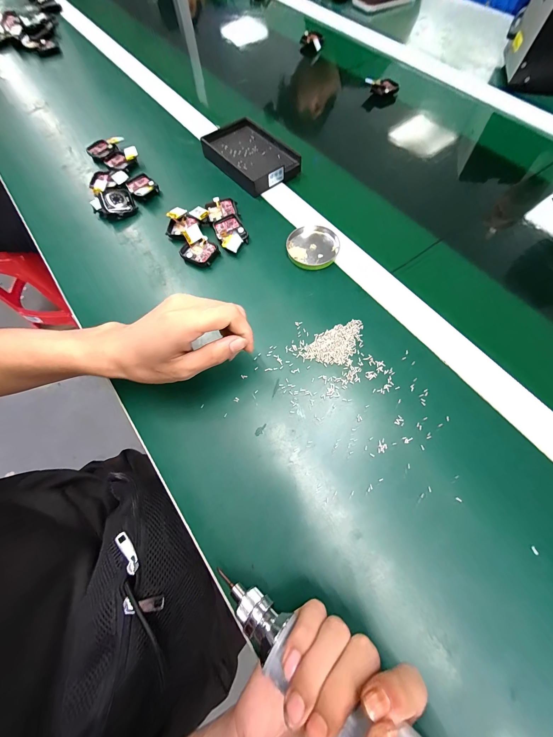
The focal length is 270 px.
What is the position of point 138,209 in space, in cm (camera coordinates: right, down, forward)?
(-19.6, -22.5, 38.7)

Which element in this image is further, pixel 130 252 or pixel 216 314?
pixel 130 252

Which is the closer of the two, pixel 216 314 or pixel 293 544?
pixel 216 314

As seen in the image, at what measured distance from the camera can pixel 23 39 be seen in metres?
0.56

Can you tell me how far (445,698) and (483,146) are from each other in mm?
824

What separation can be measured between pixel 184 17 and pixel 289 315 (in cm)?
125.5

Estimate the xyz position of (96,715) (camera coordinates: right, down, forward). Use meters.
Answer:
(-0.154, 0.297, 0.233)

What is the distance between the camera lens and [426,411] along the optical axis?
26.8 centimetres

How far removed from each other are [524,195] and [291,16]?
749 millimetres

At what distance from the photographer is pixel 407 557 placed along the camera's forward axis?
0.23 m

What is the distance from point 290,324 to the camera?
0.31 m

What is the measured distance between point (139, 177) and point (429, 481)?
53.4cm

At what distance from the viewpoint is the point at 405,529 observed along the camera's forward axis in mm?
235

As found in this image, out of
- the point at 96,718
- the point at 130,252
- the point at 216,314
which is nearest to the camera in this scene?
the point at 216,314

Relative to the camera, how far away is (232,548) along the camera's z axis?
0.23 m

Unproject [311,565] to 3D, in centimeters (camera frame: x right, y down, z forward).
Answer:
(2.9, 16.6, 22.9)

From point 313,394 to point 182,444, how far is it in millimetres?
137

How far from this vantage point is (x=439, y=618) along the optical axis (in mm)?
213

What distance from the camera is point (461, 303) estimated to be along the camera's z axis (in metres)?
0.36

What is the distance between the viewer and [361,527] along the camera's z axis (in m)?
0.24

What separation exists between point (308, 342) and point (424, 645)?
0.27 m

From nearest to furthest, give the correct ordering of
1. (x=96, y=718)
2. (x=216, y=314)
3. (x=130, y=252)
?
(x=216, y=314)
(x=96, y=718)
(x=130, y=252)

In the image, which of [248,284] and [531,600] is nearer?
[531,600]
